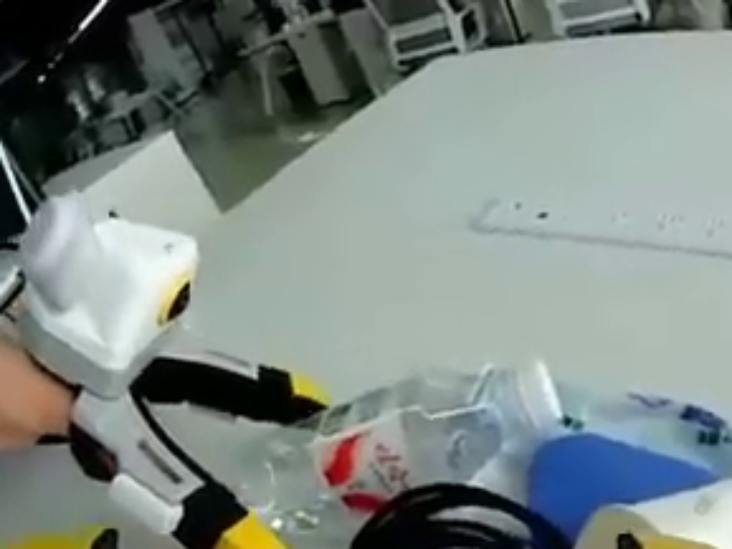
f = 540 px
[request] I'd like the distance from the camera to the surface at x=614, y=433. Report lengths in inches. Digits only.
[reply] 9.6
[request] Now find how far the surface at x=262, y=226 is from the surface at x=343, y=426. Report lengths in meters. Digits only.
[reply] 0.475
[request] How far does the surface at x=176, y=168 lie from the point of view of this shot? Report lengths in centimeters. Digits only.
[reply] 201.8
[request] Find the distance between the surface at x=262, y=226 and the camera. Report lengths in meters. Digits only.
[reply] 0.686
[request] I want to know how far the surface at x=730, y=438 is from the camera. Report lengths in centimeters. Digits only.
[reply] 20.6
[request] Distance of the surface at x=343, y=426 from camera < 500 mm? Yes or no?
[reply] Yes.
